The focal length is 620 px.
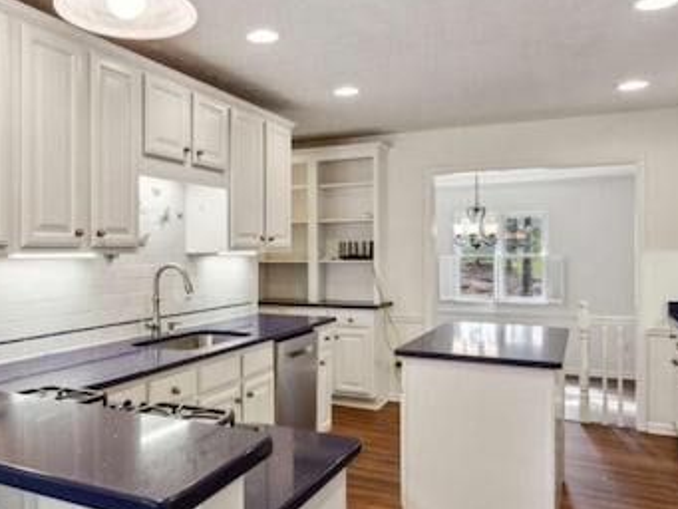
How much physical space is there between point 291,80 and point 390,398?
3.27 m

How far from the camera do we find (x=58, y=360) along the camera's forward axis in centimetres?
270

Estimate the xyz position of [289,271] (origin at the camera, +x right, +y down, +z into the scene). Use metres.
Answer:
(-0.52, 0.17, 6.17)

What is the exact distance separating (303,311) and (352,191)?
1.27 m

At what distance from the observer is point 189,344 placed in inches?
149

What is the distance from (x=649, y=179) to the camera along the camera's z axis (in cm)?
531

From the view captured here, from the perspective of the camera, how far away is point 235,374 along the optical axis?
3.41 m

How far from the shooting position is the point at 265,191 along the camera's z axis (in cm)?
443

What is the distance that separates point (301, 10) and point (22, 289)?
182 centimetres

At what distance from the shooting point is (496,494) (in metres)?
3.01

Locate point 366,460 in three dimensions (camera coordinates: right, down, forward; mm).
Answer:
(162, 1388, 4295)

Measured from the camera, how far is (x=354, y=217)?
19.6ft

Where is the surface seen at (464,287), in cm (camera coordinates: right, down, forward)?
(161, 43, 870)

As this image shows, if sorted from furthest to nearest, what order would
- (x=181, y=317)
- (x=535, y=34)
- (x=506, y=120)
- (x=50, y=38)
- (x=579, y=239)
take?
(x=579, y=239)
(x=506, y=120)
(x=181, y=317)
(x=535, y=34)
(x=50, y=38)

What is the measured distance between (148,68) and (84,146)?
26.6 inches

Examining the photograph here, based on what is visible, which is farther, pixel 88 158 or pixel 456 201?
pixel 456 201

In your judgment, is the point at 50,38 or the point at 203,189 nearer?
the point at 50,38

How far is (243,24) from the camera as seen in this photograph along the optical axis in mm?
2939

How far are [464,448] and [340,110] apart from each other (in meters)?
2.83

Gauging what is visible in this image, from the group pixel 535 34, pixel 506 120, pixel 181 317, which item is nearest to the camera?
pixel 535 34

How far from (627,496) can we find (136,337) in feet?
9.75

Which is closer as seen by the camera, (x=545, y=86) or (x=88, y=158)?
(x=88, y=158)

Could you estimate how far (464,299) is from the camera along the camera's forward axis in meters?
8.66
